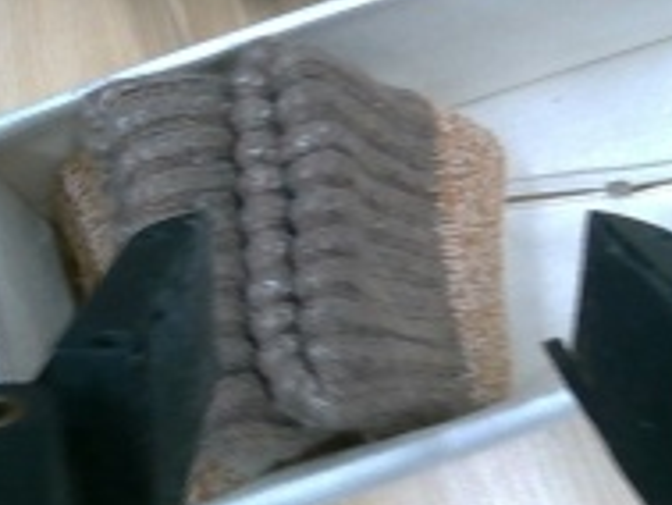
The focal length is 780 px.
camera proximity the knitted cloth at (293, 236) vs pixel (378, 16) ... the knitted cloth at (293, 236)
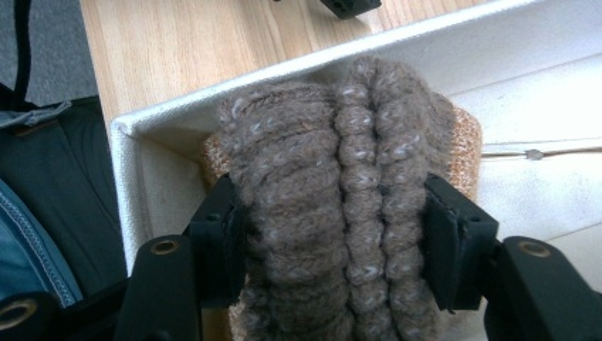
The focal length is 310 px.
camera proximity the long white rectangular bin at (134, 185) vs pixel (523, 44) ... the long white rectangular bin at (134, 185)
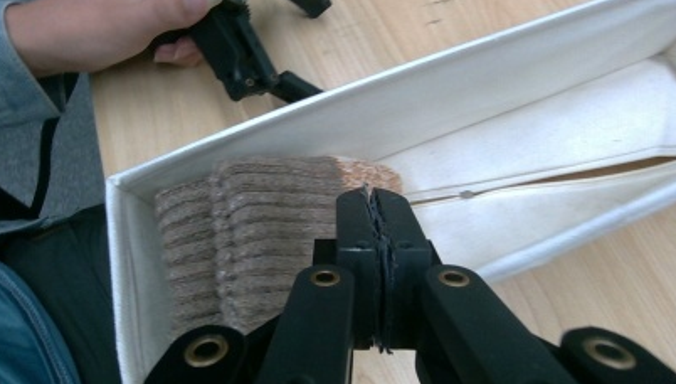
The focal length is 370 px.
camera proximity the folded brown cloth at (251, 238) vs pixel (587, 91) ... the folded brown cloth at (251, 238)
